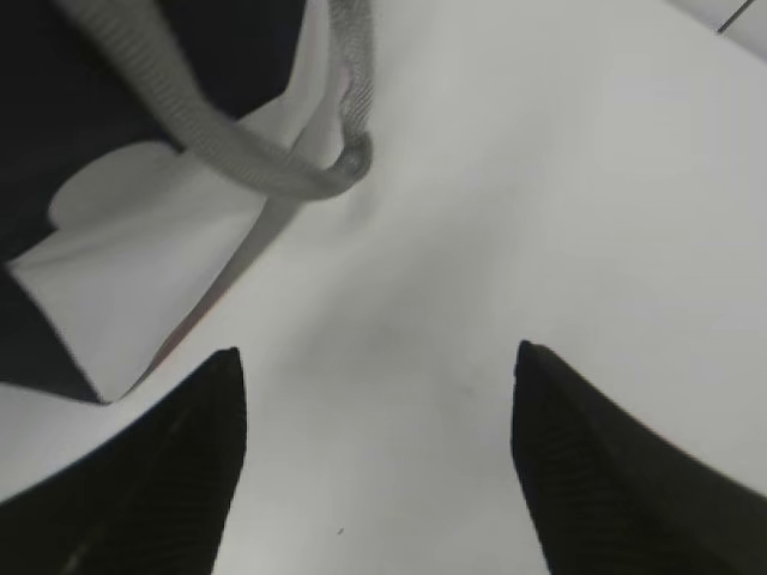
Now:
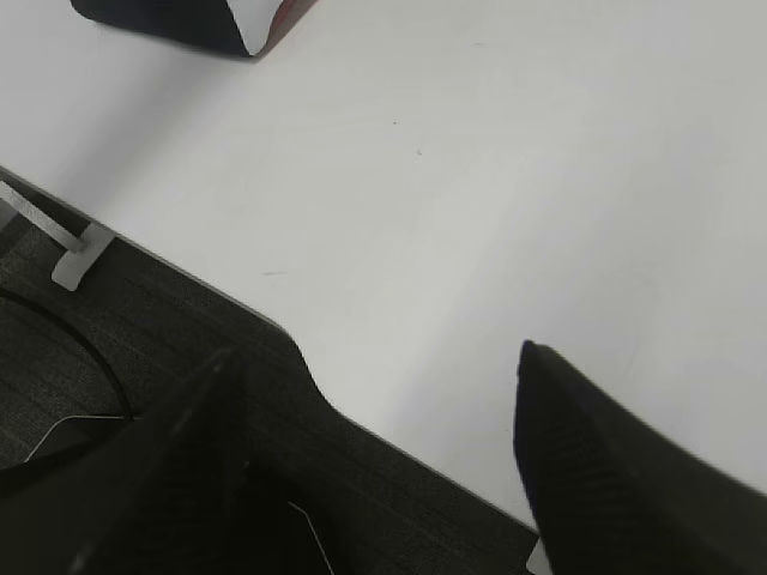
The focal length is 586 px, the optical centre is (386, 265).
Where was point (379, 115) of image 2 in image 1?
[309, 526]
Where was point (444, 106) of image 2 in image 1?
[406, 509]
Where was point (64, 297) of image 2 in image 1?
out of view
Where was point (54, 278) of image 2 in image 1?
out of view
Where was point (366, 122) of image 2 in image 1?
[288, 540]
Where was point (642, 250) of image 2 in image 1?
out of view
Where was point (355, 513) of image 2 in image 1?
out of view
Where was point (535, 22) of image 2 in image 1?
hidden
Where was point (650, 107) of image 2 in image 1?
hidden
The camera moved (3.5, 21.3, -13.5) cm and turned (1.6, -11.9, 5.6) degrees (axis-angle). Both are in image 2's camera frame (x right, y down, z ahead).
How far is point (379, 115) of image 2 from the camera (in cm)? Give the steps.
In image 1: (309, 526)
Lens distortion: small
Without the rotation = (309, 526) rotated by (-1.6, 11.9, -5.6) degrees = (458, 546)
Disparity in y = 546 - 115 = 431 px
Pixels from centre = 546 - 265 = 281 px
Depth = (focal length × move down - pixels from centre × move ahead) / disparity = (586 × 21.3 - 281 × (-13.5)) / 431 = (12481.8 - (-3793.5)) / 431 = 16275.3 / 431 = 37.8 cm
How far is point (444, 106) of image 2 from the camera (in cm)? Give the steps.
In image 1: (406, 509)
Lens distortion: small
Without the rotation = (406, 509) rotated by (-1.6, 11.9, -5.6) degrees = (557, 528)
Disparity in y = 528 - 106 = 422 px
Pixels from centre = 528 - 265 = 263 px
Depth = (focal length × move down - pixels from centre × move ahead) / disparity = (586 × 21.3 - 263 × (-13.5)) / 422 = (12481.8 - (-3550.5)) / 422 = 16032.3 / 422 = 38.0 cm
